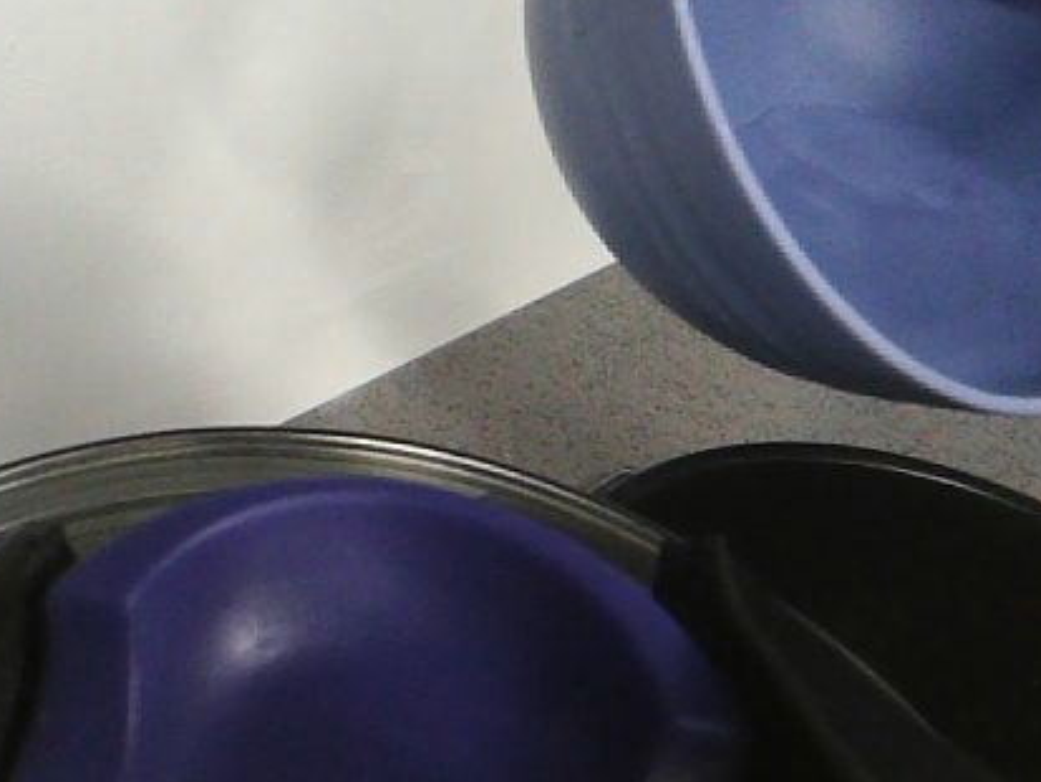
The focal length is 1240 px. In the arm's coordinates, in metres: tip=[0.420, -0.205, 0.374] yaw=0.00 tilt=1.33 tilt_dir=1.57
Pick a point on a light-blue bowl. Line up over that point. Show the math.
Light-blue bowl: at (885, 172)
Spot straight below the gripper: (365, 620)
Gap right in the image ≈ 0.106 m
Gap up in the image ≈ 0.141 m
Image right, in the arm's axes = (cos(yaw), sin(yaw)) = (cos(0.00), sin(0.00)) = (1.000, 0.000)
Image up, in the arm's axes = (-sin(yaw), cos(yaw)) = (0.000, 1.000)
Move = gap right * image right + gap up * image up = 0.106 * (1.000, 0.000) + 0.141 * (0.000, 1.000) = (0.106, 0.141) m
New position = tip + move = (0.420, -0.205) + (0.106, 0.141) = (0.526, -0.064) m
Length of the move = sqrt(0.106^2 + 0.141^2) = 0.176 m
Lined up already (within 0.02 m)? 0.176 >= 0.02, so no
